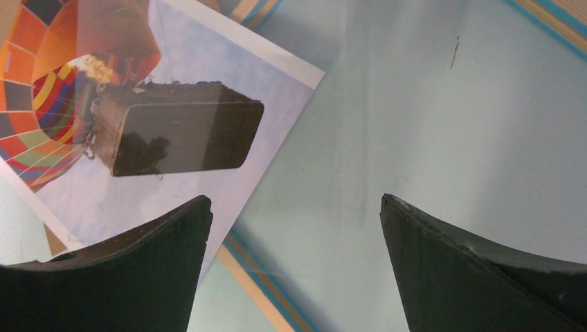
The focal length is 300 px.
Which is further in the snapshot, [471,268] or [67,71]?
[67,71]

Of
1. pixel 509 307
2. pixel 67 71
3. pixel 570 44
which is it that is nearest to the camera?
pixel 509 307

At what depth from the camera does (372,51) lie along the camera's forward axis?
0.250 meters

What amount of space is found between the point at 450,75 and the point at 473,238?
18.4cm

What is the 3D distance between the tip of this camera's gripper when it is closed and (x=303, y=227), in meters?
0.128

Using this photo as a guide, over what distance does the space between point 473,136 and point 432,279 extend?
17.7cm

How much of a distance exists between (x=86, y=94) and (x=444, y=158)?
0.369 meters

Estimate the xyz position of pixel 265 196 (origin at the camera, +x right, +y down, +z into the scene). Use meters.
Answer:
(-0.029, 0.028, 0.281)

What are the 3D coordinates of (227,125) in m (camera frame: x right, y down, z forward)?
(-0.060, -0.037, 0.260)

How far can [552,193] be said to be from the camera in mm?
216

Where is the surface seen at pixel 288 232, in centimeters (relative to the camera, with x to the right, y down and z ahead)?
(-0.7, 6.0, 27.6)

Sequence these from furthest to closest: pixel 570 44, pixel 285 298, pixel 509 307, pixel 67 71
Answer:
pixel 67 71 > pixel 285 298 > pixel 570 44 > pixel 509 307

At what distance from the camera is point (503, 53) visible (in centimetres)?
22.2

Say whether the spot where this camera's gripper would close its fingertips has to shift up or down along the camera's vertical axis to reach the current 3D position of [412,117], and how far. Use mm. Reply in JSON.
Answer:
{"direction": "up", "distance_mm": 58}

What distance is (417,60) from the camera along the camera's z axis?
9.44 inches

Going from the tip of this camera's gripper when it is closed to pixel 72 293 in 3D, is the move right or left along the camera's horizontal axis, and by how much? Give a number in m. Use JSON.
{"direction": "left", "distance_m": 0.043}

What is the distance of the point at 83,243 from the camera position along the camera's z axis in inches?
12.69

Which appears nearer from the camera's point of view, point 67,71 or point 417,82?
point 417,82

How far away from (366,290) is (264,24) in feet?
0.844

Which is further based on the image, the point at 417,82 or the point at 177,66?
the point at 177,66

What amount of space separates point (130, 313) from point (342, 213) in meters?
0.202

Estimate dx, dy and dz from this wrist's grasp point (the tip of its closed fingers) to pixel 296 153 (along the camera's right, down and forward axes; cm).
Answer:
(0.1, -3.0, 12.2)

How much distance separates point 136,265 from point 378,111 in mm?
217

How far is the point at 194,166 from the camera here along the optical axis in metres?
0.272

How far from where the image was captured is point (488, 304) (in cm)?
6.6

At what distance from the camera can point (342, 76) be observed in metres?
0.258

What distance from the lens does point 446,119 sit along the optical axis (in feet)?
0.771
